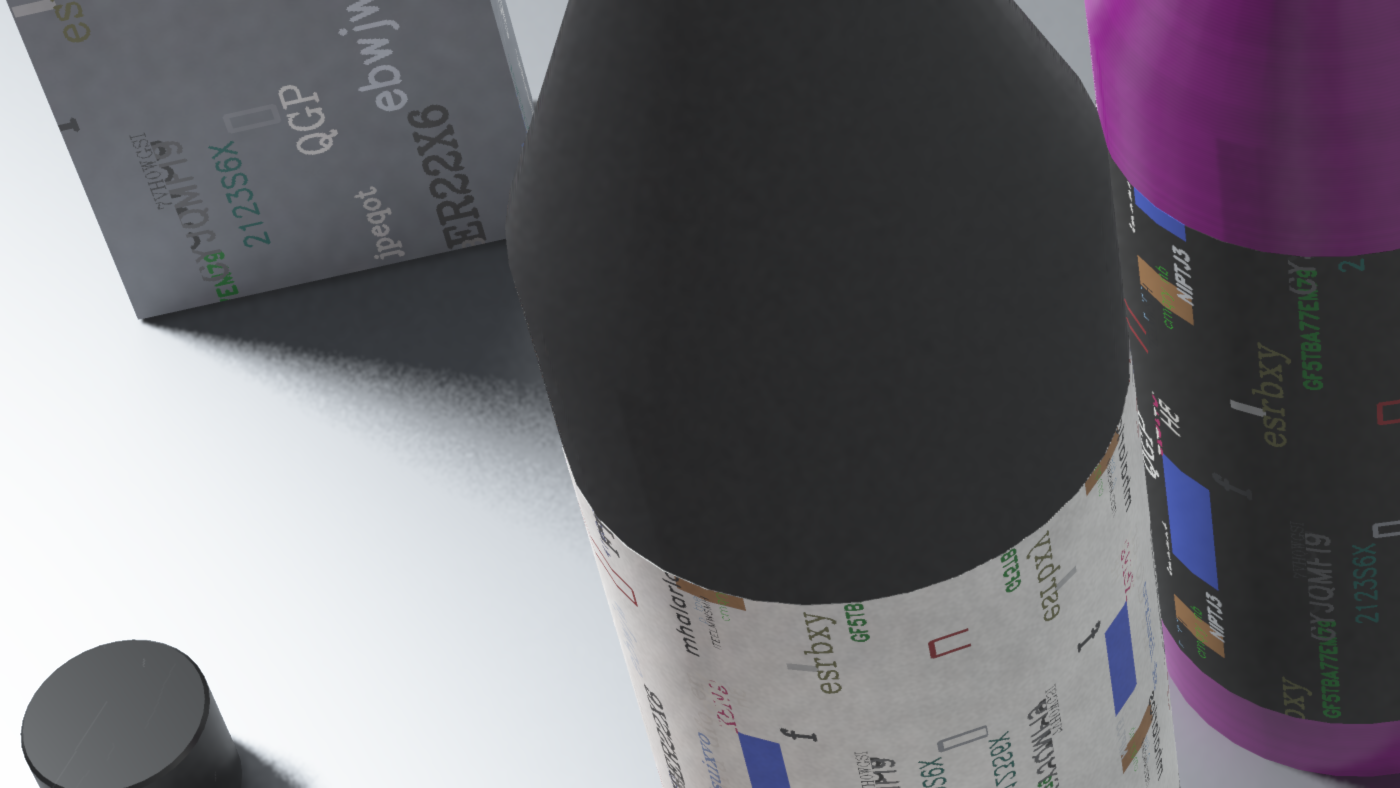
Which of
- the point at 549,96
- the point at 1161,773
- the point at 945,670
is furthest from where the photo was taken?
the point at 1161,773

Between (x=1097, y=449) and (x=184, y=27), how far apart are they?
26.2 centimetres

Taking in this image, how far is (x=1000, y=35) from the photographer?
43.4cm

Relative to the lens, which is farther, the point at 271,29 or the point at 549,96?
the point at 271,29

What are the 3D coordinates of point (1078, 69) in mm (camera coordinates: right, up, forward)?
(75, 64, 729)

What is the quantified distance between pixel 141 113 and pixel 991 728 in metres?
0.265

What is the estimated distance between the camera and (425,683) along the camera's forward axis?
65.5 centimetres

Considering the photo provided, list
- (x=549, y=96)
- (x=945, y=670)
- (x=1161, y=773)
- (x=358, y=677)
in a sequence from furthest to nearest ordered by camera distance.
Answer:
(x=358, y=677) → (x=1161, y=773) → (x=945, y=670) → (x=549, y=96)

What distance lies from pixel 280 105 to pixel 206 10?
0.028 meters

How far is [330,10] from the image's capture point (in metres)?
0.674

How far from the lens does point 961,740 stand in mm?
484

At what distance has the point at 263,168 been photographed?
0.700 meters

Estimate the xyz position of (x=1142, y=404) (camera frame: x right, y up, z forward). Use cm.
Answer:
(6.9, -0.2, 57.4)

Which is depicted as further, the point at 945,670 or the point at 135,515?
the point at 135,515

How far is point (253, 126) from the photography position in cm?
69.2

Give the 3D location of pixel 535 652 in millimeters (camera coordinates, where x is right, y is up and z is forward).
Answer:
(-29, -46, 655)

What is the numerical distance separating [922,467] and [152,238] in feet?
0.984

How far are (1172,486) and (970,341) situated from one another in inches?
6.00

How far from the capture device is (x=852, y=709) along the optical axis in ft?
1.565

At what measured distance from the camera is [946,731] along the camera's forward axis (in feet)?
1.582

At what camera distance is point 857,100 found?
41.8 centimetres
